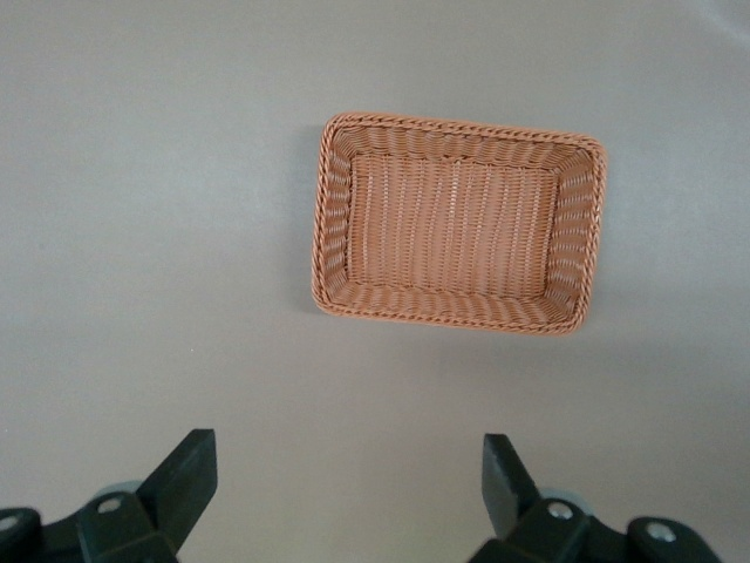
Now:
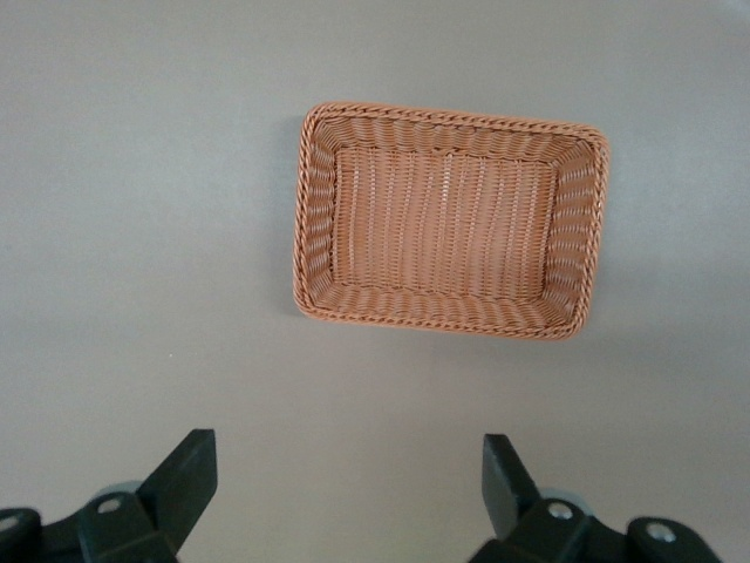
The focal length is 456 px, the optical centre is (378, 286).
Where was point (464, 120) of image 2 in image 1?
[472, 129]
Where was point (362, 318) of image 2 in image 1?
[376, 314]
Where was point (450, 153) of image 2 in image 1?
[458, 160]
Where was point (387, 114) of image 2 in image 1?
[401, 124]
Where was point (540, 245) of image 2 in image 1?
[543, 247]
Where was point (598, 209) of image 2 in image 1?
[596, 213]
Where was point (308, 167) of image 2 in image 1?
[327, 172]
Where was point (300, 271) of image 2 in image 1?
[318, 269]
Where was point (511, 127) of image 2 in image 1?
[516, 136]
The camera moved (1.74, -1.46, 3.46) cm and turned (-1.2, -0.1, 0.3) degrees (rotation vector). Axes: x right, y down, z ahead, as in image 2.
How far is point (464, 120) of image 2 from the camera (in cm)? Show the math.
Match in image 1: (472, 129)
Lens distortion: small
With the camera's turn undone = (472, 129) rotated by (1.2, 0.1, -0.3) degrees = (473, 118)
Parallax in x = 473 − 464 = 9 px, too small to triangulate
Estimated depth ≈ 49.9 cm
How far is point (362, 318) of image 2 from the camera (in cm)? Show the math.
Match in image 1: (376, 314)
Lens distortion: small
With the camera's turn undone = (376, 314) rotated by (1.2, 0.1, -0.3) degrees = (377, 304)
Parallax in x = 377 − 362 = 15 px
Pixels from centre = 377 − 378 = -1 px
Depth = (focal length × move right − pixels from centre × move ahead) ÷ parallax = (456 × 1.74 − (-1) × 3.46) ÷ 15 = (793.44 − (-3.46)) ÷ 15 = 796.9 ÷ 15 = 53.1 cm
